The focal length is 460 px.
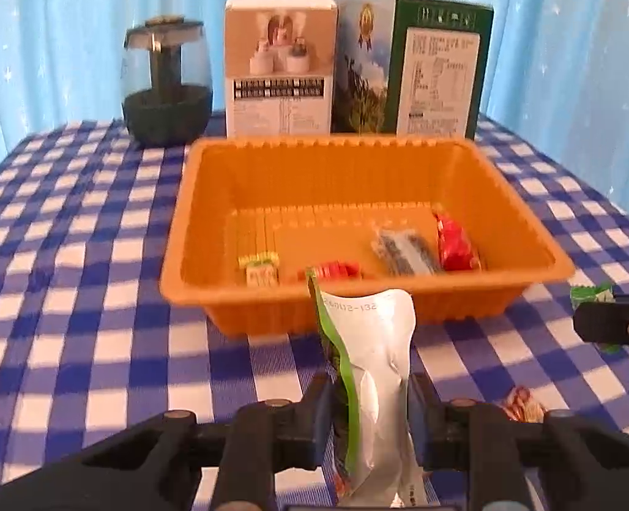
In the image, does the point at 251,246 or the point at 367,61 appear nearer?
the point at 251,246

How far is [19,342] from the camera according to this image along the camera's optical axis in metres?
0.296

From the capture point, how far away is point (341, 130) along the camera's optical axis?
0.625 metres

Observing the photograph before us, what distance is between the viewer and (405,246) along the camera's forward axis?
35.9 cm

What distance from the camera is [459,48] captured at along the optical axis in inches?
18.26

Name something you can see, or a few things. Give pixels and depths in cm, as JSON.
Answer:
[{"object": "orange tray", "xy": [360, 160], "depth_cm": 43.0}, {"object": "silver-and-green pouch", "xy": [379, 368], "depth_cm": 14.4}]

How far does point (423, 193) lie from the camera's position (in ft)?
1.479

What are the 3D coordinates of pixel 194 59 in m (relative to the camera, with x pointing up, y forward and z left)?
(0.259, 0.556, 0.165)

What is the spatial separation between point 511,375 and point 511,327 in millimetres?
48

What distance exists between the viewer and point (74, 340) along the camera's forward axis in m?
0.303

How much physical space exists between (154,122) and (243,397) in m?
0.416

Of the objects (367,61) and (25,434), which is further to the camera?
(367,61)

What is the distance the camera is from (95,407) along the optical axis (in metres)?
0.259

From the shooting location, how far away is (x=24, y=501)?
55mm

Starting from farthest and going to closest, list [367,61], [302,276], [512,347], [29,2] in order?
[29,2] > [367,61] > [302,276] > [512,347]

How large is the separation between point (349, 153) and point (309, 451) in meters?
0.364

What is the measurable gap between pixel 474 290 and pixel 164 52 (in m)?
0.483

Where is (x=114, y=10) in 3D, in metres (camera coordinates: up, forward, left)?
(0.472, 0.735, 0.401)
